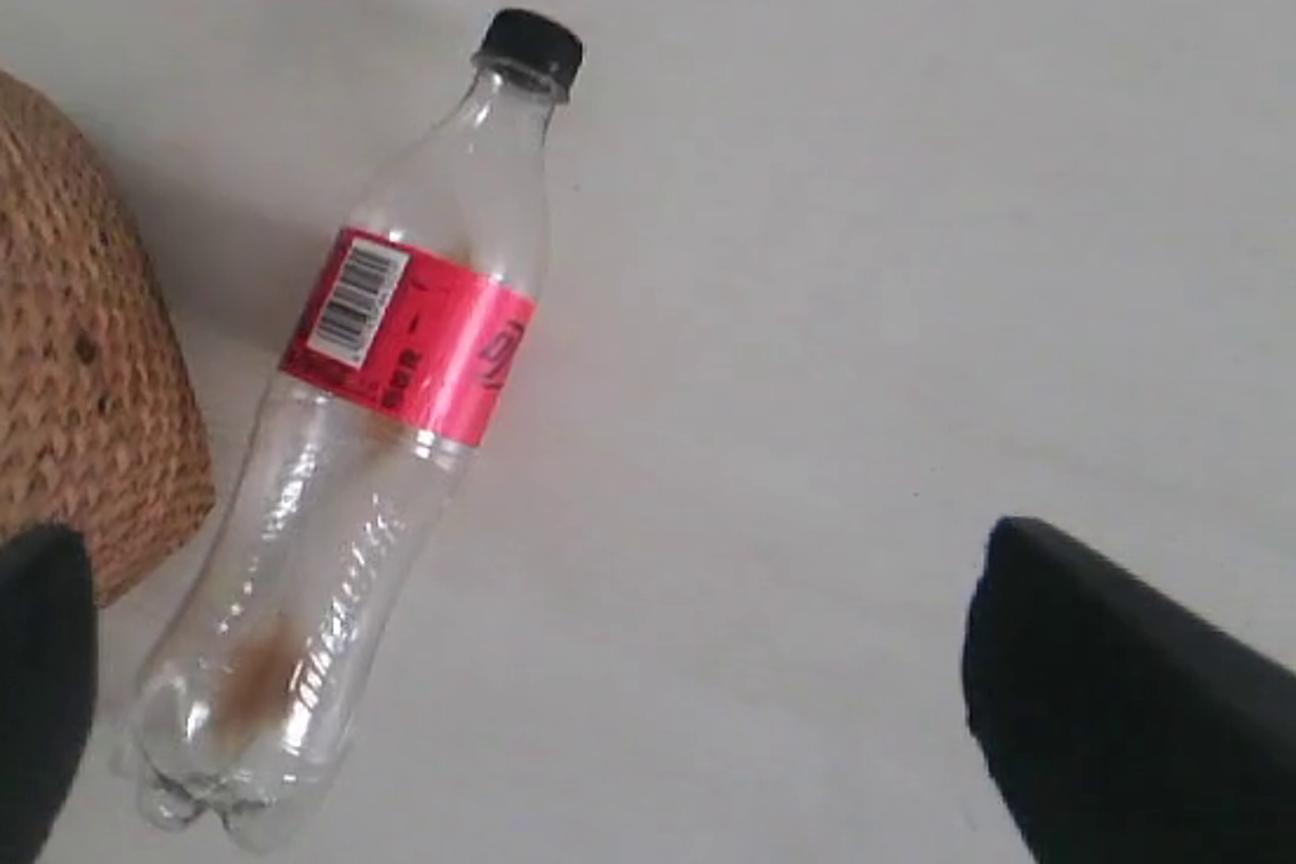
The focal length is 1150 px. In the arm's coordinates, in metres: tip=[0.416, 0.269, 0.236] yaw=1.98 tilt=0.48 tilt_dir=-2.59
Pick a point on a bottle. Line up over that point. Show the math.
Bottle: pixel (381, 400)
Going straight down, the gripper lands at: (578, 489)
Gap right in the image ≈ -0.051 m
Gap up in the image ≈ 0.025 m
Image right, in the arm's axes = (cos(yaw), sin(yaw)) = (cos(1.98), sin(1.98)) = (-0.398, 0.917)
Image up, in the arm's axes = (-sin(yaw), cos(yaw)) = (-0.917, -0.398)
Move = gap right · image right + gap up · image up = -0.051 · (-0.398, 0.917) + 0.025 · (-0.917, -0.398) = (-0.003, -0.057) m
Goal = tip + move = (0.416, 0.269) + (-0.003, -0.057) = (0.413, 0.212) m
Distance to move = √((-0.003)² + (-0.057)²) = 0.057 m
Already lined up (within 0.02 m)? 0.057 ≥ 0.02, so no
